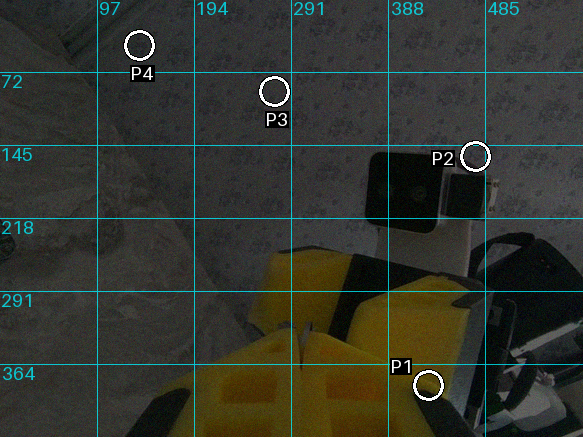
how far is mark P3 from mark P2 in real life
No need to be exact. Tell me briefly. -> Straight line: 373 mm.
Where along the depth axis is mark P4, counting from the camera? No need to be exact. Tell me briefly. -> About 684 mm from the camera.
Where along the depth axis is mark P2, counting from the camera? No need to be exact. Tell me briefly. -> Roughly 612 mm.
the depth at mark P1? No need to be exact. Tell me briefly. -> 65 mm or so.
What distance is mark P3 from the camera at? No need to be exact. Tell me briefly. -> I'd estimate 658 mm.
